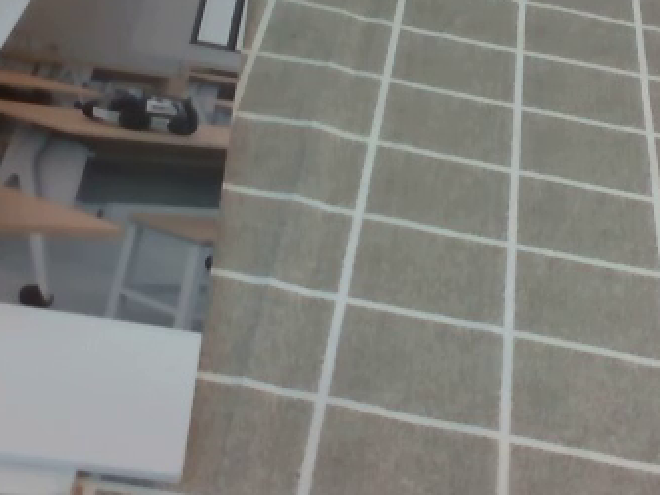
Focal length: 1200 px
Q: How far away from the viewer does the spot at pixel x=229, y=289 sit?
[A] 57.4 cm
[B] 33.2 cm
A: [B]
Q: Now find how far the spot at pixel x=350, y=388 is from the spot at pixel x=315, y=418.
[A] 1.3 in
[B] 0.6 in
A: [B]
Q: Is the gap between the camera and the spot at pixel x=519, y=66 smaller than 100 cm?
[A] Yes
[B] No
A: [A]
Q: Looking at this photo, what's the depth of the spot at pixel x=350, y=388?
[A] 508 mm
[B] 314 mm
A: [B]
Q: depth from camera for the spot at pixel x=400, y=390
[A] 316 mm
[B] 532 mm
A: [A]
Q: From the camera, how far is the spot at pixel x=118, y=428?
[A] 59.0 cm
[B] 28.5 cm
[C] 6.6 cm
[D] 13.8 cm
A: [B]
